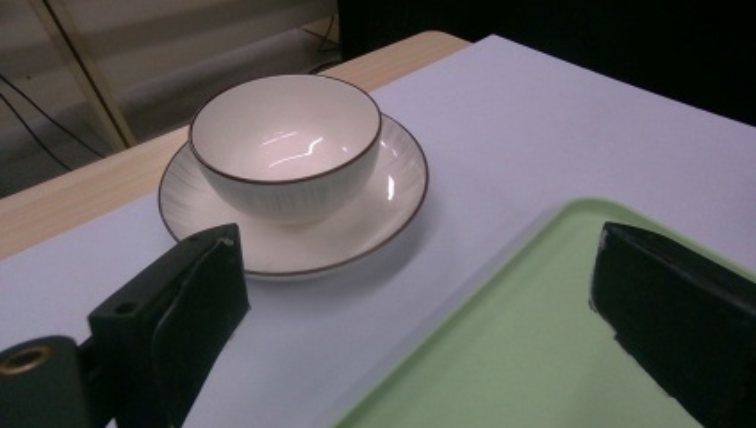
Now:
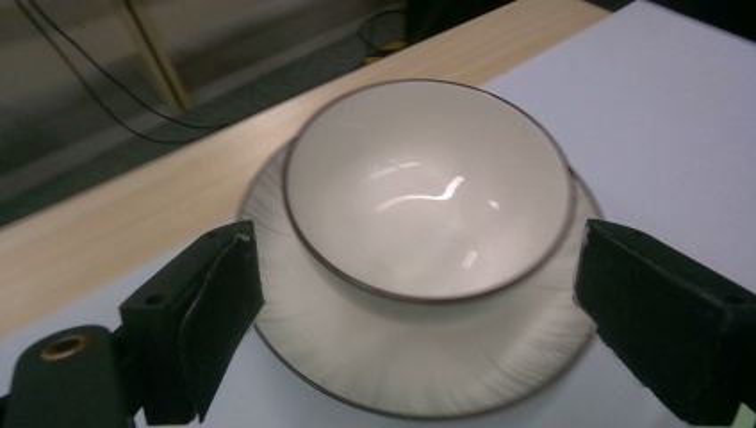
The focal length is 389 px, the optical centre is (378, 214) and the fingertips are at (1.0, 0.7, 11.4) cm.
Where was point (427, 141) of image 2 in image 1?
[300, 117]
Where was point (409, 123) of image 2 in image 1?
[286, 105]
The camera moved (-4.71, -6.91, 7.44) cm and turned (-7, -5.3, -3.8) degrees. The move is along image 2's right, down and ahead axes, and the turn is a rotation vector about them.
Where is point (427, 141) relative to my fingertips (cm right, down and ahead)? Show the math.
In image 1: (300, 117)
Lens distortion: small
With the camera's turn undone = (300, 117) rotated by (7, 5.3, 3.8) degrees = (343, 62)
Shift in x = 343 - 427 = -84 px
Pixels from centre = 343 - 378 = -35 px
Depth = (focal length · move right - pixels from centre · move ahead) / shift = (389 · (-4.71) - (-35) · 7.44) / (-84) = (-1832.19 - (-260.4)) / (-84) = -1571.79 / (-84) = 18.7 cm
Right of the camera = (x - centre x) · depth / focal length = (427 - 378) · 18.7 / 389 = 2.4 cm
Down from the camera = (y - centre y) · depth / focal length = (141 - 214) · 18.7 / 389 = -3.5 cm
Offset = (right, down, depth) - fingertips = (2.4, -3.5, 18.7) - (1.0, 0.7, 11.4) = (1.4, -4.2, 7.3) cm
Between the fingers? no
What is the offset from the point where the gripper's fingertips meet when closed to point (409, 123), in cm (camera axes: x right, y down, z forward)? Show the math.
In image 1: (286, 105)
Lens distortion: small
With the camera's turn undone = (286, 105) rotated by (7, 5.3, 3.8) degrees = (329, 49)
Shift in x = 329 - 409 = -80 px
Pixels from centre = 329 - 378 = -49 px
Depth = (focal length · move right - pixels from centre · move ahead) / shift = (389 · (-4.71) - (-49) · 7.44) / (-80) = (-1832.19 - (-364.56)) / (-80) = -1467.63 / (-80) = 18.3 cm
Right of the camera = (x - centre x) · depth / focal length = (409 - 378) · 18.3 / 389 = 1.5 cm
Down from the camera = (y - centre y) · depth / focal length = (123 - 214) · 18.3 / 389 = -4.3 cm
Offset = (right, down, depth) - fingertips = (1.5, -4.3, 18.3) - (1.0, 0.7, 11.4) = (0.5, -5.0, 6.9) cm
Between the fingers? no
